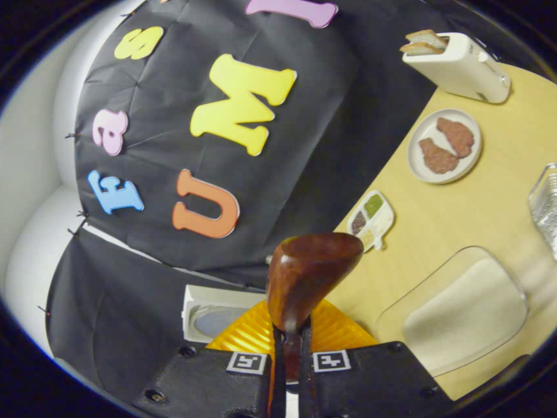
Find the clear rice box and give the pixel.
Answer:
(455,314)

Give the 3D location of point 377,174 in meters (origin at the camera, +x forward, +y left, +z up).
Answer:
(0.670, -0.346, 0.138)

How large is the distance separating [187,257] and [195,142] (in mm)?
598

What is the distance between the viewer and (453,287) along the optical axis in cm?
22.9

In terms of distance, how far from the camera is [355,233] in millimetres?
582

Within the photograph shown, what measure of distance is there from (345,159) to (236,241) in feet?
1.925

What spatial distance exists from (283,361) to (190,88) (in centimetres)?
82.3

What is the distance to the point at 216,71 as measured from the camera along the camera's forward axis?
53.7 cm

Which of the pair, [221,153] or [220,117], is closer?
[220,117]

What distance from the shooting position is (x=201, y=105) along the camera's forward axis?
2.022 feet

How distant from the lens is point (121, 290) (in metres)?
0.927

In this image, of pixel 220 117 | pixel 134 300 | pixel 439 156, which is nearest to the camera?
pixel 439 156

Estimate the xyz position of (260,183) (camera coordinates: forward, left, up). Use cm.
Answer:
(75.9, 6.4, 10.5)

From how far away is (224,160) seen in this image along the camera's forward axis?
724 mm

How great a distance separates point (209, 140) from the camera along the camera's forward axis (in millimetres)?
691

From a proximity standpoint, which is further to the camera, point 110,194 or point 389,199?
point 110,194

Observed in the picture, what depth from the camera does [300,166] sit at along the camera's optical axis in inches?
27.55
